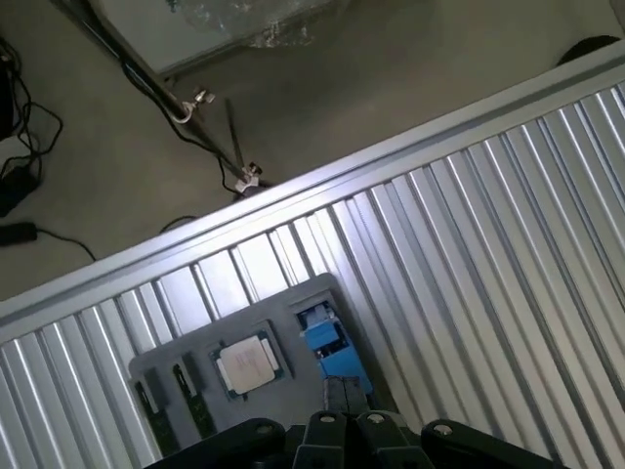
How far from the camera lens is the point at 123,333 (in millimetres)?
356

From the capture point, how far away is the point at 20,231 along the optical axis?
118.9 cm

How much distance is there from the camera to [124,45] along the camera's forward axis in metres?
0.304

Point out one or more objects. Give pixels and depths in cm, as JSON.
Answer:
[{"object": "disk", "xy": [321, 336], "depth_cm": 19.4}, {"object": "square silver processor chip", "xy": [248, 367], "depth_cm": 33.1}, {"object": "grey holder tray", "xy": [194, 357], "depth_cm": 34.4}, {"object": "ribbed aluminium table", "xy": [488, 244], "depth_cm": 36.0}]

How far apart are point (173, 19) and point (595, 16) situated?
1349 mm

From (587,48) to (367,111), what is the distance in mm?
727

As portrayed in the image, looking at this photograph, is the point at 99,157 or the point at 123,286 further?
the point at 99,157

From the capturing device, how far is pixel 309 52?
4.123 feet

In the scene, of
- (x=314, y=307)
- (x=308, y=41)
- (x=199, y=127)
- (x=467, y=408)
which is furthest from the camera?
(x=308, y=41)

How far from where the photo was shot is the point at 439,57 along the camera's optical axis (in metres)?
1.253

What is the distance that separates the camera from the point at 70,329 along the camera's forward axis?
35.7 cm

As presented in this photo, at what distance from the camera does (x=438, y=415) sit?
350mm

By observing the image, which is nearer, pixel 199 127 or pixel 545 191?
pixel 545 191

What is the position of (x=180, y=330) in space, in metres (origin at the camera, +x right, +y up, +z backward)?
(-0.123, -0.086, -0.357)

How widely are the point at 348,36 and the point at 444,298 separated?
116.0 centimetres

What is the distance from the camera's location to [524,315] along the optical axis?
1.165 feet

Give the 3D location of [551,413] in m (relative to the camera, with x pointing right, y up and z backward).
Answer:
(0.220, -0.161, -0.349)

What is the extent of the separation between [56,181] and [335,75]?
0.960 m
